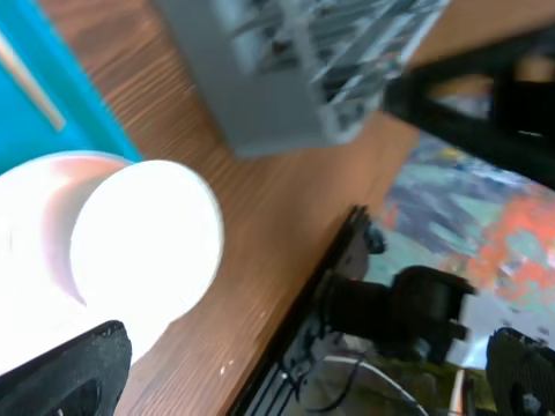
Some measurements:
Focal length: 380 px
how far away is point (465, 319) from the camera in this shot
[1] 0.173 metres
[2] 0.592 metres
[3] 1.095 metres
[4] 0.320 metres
[4] 0.320 metres
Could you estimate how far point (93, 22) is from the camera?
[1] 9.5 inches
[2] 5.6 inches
[1] 9.5 inches
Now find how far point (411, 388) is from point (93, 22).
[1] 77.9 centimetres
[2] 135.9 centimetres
[2] 135.9 centimetres
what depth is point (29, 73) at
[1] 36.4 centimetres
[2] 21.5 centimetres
[2] 21.5 centimetres
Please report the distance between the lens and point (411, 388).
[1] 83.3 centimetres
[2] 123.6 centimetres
[2] 123.6 centimetres
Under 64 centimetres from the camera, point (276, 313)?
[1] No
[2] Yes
[2] Yes
